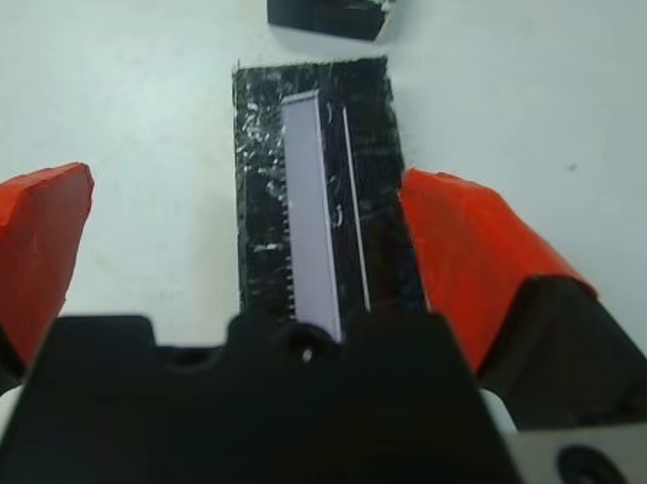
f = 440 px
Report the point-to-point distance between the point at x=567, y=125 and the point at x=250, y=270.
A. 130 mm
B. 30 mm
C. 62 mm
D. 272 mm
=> A. 130 mm
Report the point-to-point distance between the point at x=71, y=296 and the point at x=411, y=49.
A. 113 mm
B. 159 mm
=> B. 159 mm
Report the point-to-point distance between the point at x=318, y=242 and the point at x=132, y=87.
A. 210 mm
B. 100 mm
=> B. 100 mm
